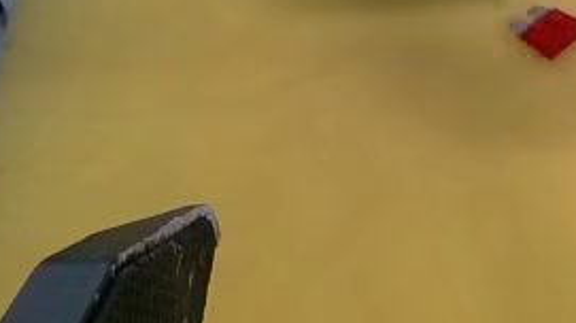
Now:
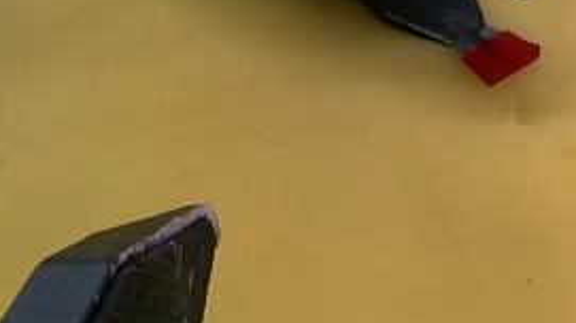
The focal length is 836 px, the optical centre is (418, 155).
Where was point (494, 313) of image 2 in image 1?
[555, 287]
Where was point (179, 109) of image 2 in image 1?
[265, 93]
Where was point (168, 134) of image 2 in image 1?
[256, 116]
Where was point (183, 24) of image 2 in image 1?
[268, 16]
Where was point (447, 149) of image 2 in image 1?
[512, 138]
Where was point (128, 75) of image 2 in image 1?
[218, 61]
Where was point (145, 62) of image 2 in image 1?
[234, 50]
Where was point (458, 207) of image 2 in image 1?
[521, 190]
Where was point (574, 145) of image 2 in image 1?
out of view
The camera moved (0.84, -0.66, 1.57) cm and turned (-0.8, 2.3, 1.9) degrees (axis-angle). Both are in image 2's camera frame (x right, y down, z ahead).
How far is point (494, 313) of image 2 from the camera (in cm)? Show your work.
Match in image 1: (555, 287)
Lens distortion: small
Corrected for the turn = (555, 287) rotated by (0.8, -2.3, -1.9) degrees = (525, 270)
Parallax in y = 270 − 313 = -43 px
Pixels from centre = 270 − 155 = 115 px
Depth = (focal length × move down − pixels from centre × move ahead) ÷ parallax = (836 × (-0.66) − 115 × 1.57) ÷ (-43) = (-551.76 − 180.55) ÷ (-43) = -732.31 ÷ (-43) = 17.0 cm
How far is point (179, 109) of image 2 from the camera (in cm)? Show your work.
Match in image 1: (265, 93)
Lens distortion: small
Corrected for the turn = (265, 93) rotated by (0.8, -2.3, -1.9) degrees = (228, 86)
Parallax in x = 228 − 179 = 49 px
Pixels from centre = 228 − 418 = -190 px
Depth = (focal length × move right − pixels from centre × move ahead) ÷ parallax = (836 × 0.84 − (-190) × 1.57) ÷ 49 = (702.24 − (-298.3)) ÷ 49 = 1000.54 ÷ 49 = 20.4 cm
